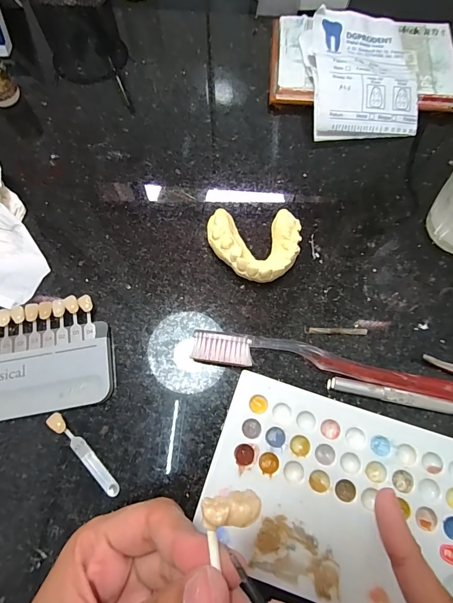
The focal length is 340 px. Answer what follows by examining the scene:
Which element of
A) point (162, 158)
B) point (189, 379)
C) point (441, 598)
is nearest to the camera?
point (441, 598)

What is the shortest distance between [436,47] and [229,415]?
0.34 m

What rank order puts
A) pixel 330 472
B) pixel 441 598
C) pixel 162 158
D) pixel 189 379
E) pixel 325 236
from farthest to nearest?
1. pixel 162 158
2. pixel 325 236
3. pixel 189 379
4. pixel 330 472
5. pixel 441 598

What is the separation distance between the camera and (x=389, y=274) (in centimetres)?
22.8

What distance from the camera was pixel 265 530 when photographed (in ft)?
0.56

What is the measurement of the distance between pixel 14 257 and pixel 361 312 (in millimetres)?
232

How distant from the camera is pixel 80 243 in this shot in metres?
0.24

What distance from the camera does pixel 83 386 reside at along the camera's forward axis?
198mm

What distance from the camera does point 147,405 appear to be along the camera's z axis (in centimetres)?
20.1

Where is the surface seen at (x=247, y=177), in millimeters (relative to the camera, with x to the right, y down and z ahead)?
(15, -93, 254)

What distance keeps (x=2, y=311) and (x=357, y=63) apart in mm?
309

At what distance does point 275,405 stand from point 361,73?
25.0 cm

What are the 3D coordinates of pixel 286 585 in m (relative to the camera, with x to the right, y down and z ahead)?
(0.029, 0.136, 0.162)

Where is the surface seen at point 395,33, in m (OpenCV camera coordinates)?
(0.137, -0.218, 0.276)

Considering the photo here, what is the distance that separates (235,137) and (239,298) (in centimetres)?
13.6

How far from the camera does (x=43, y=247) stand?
9.12 inches

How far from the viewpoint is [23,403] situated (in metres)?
0.20

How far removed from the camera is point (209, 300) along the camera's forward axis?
0.729 feet

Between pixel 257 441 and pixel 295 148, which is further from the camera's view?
pixel 295 148

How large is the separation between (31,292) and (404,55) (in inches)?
13.31

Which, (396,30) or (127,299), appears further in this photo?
(396,30)

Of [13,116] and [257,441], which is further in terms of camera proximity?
[13,116]

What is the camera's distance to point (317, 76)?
0.25m
